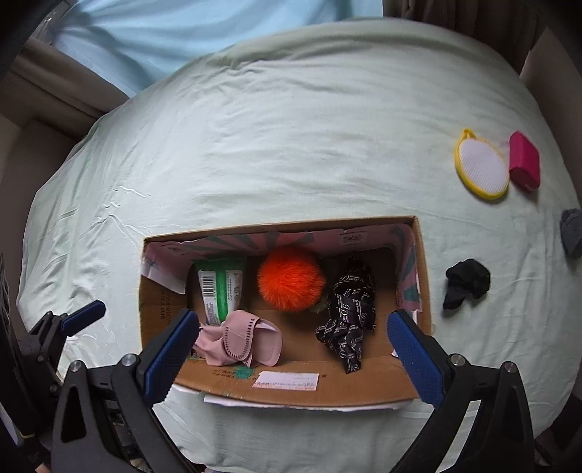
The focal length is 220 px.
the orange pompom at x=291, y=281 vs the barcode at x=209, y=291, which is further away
The barcode is farther.
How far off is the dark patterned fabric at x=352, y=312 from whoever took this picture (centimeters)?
22.1 cm, roughly.
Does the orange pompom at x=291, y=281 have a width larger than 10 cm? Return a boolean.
False
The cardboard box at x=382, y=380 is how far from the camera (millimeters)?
The cardboard box at x=382, y=380 sits about 179 mm away.
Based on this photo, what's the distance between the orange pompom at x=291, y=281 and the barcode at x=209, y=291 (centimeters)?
Best guess: 11.3 cm.
